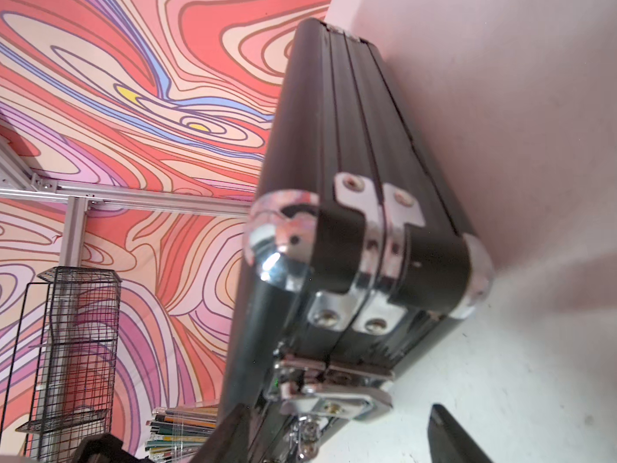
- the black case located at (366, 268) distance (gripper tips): 5 cm
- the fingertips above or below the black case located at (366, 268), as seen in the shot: below
